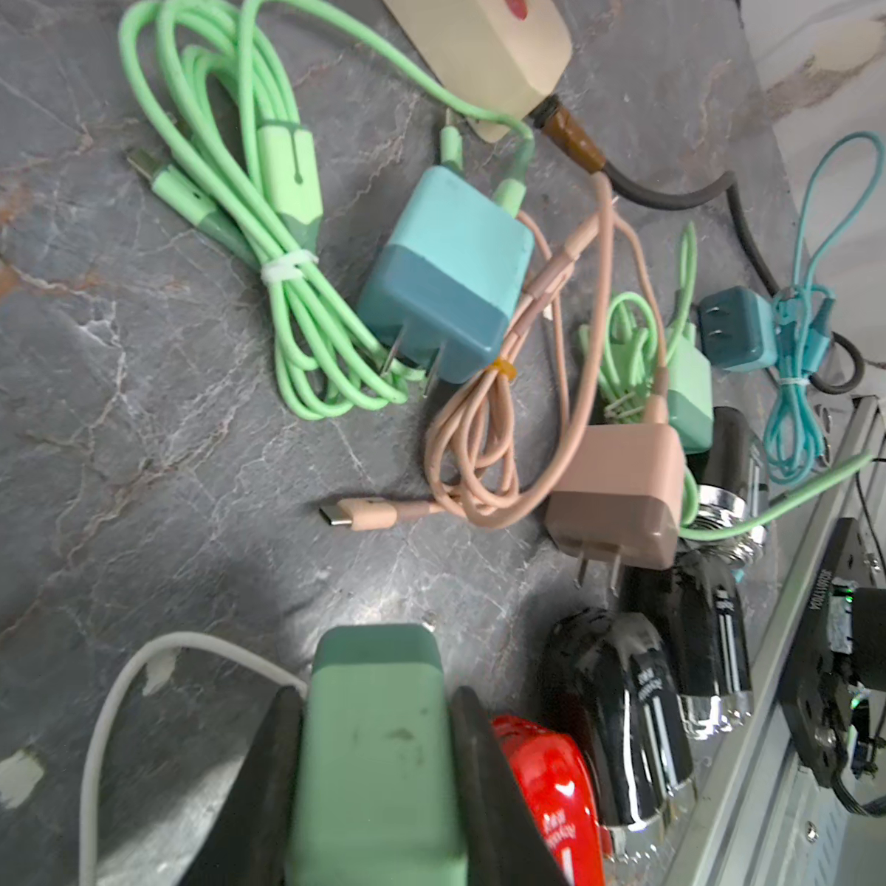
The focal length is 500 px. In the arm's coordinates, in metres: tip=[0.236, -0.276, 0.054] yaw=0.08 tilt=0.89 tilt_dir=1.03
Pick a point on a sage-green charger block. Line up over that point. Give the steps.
Sage-green charger block: at (373, 791)
Going straight down, the gripper lands at: (382, 718)
Gap right in the image ~ -0.013 m
Gap up in the image ~ -0.004 m
Image right, in the arm's axes = (cos(yaw), sin(yaw)) = (cos(0.08), sin(0.08)) = (0.997, 0.080)
Image up, in the arm's axes = (-sin(yaw), cos(yaw)) = (-0.080, 0.997)
Move = gap right * image right + gap up * image up = -0.013 * (0.997, 0.080) + (-0.004) * (-0.080, 0.997) = (-0.013, -0.005) m
New position = tip + move = (0.236, -0.276) + (-0.013, -0.005) = (0.223, -0.281) m
Distance to move = sqrt((-0.013)**2 + (-0.005)**2) = 0.014 m
Lined up before the move (within 0.02 m)? 0.014 < 0.02, so yes
